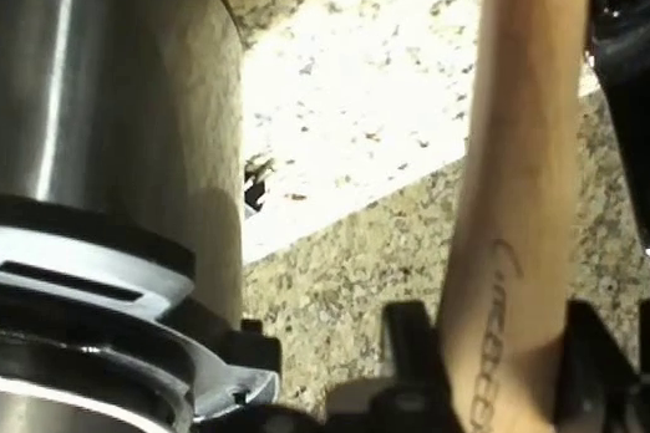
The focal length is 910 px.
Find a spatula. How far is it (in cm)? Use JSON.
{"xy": [527, 125], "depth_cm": 15.5}
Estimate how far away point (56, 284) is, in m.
0.25
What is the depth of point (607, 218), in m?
0.48
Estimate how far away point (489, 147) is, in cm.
15.8
